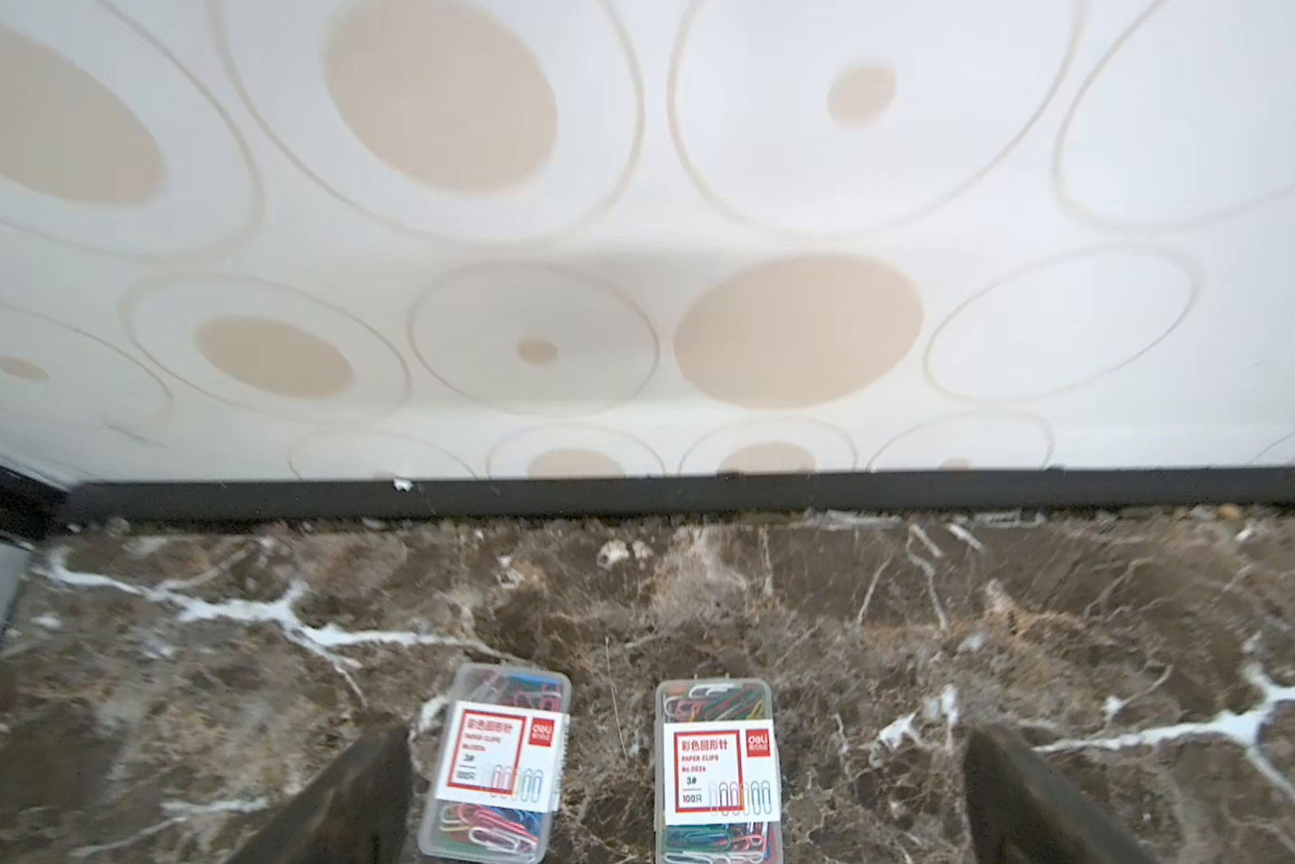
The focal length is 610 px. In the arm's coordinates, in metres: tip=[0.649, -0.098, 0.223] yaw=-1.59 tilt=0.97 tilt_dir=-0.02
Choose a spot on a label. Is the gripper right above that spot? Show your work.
Label: at (718, 755)
Spot straight below the gripper: (686, 766)
Offset right in the image ≈ 0.014 m
Offset up in the image ≈ 0.003 m
Image right, in the arm's axes = (cos(yaw), sin(yaw)) = (cos(-1.59), sin(-1.59)) = (-0.019, -1.000)
Image up, in the arm's axes = (-sin(yaw), cos(yaw)) = (1.000, -0.019)
Move = offset right · image right + offset up · image up = 0.014 · (-0.019, -1.000) + 0.003 · (1.000, -0.019) = (0.003, -0.014) m
New position = tip + move = (0.649, -0.098) + (0.003, -0.014) = (0.652, -0.112) m
Length of the move = √(0.003² + (-0.014)²) = 0.014 m
Lined up (within 0.02 m)? 0.014 < 0.02, so yes
